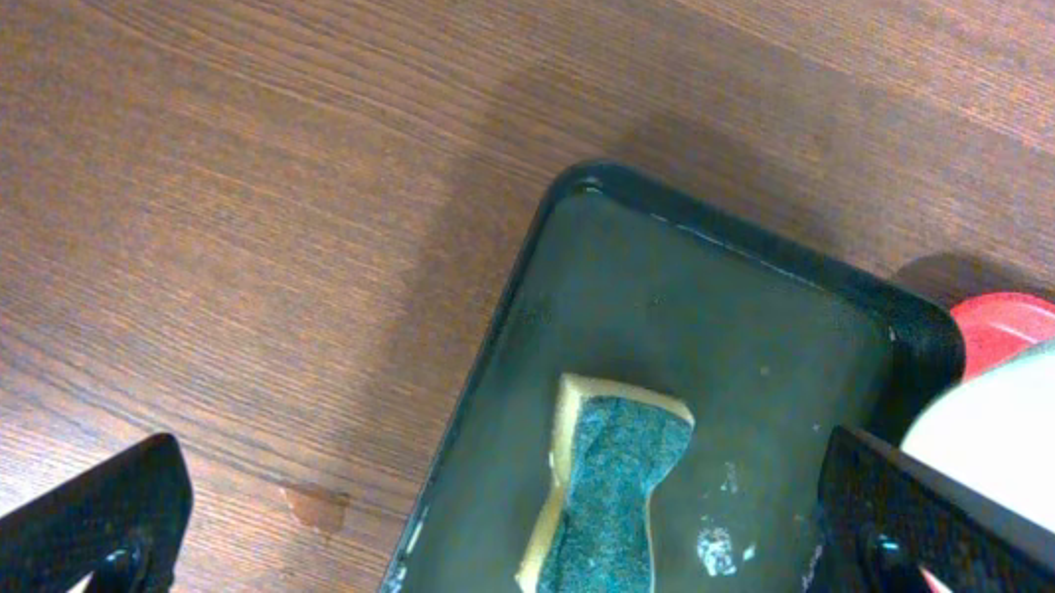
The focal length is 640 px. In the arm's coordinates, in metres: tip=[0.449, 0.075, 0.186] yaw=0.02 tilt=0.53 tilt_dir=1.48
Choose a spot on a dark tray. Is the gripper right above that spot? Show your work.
Dark tray: pixel (662, 299)
Spot straight below the gripper: (479, 344)
Error right in the image: about 0.083 m
Error up in the image: about 0.020 m
Image right, in the arm's axes = (cos(yaw), sin(yaw)) = (cos(0.02), sin(0.02)) = (1.000, 0.020)
Image up, in the arm's axes = (-sin(yaw), cos(yaw)) = (-0.020, 1.000)
Move = error right * image right + error up * image up = 0.083 * (1.000, 0.020) + 0.020 * (-0.020, 1.000) = (0.083, 0.022) m
Goal = tip + move = (0.449, 0.075) + (0.083, 0.022) = (0.532, 0.097) m
Distance to move = sqrt(0.083^2 + 0.022^2) = 0.086 m
Lined up (within 0.02 m)? 0.086 >= 0.02, so no
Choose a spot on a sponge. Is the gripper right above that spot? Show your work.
Sponge: pixel (623, 425)
Spot straight below the gripper: (479, 344)
Error right in the image: about 0.058 m
Error up in the image: about -0.031 m
Image right, in the arm's axes = (cos(yaw), sin(yaw)) = (cos(0.02), sin(0.02)) = (1.000, 0.020)
Image up, in the arm's axes = (-sin(yaw), cos(yaw)) = (-0.020, 1.000)
Move = error right * image right + error up * image up = 0.058 * (1.000, 0.020) + (-0.031) * (-0.020, 1.000) = (0.059, -0.030) m
Goal = tip + move = (0.449, 0.075) + (0.059, -0.030) = (0.508, 0.045) m
Distance to move = sqrt(0.059^2 + (-0.030)^2) = 0.066 m
Lined up (within 0.02 m)? 0.066 >= 0.02, so no
